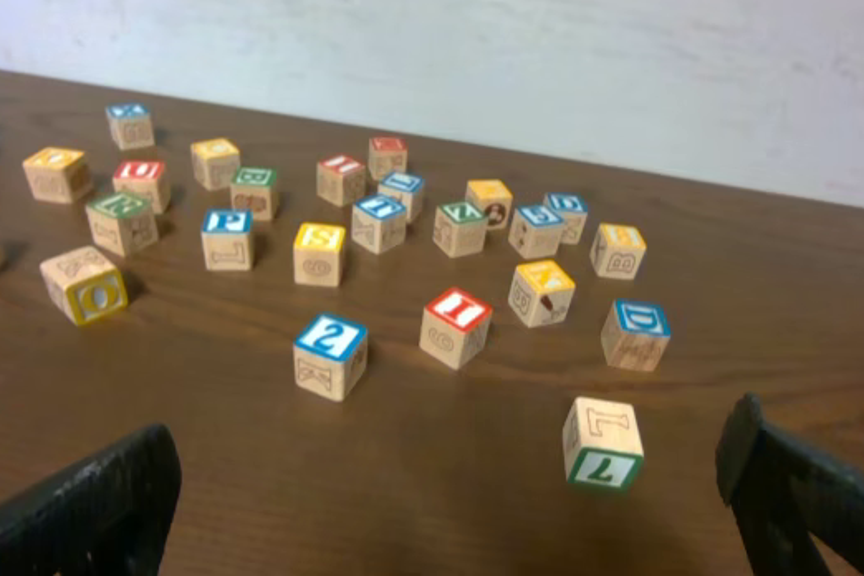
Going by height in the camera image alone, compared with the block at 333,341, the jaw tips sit lower.
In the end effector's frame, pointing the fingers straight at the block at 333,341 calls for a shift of 5.8 centimeters left and 7.6 centimeters down.
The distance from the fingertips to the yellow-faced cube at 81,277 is 28.4 centimeters.
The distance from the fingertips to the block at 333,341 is 19.3 centimeters.
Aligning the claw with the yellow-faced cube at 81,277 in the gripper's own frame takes 20.1 centimeters left and 5.2 centimeters down.
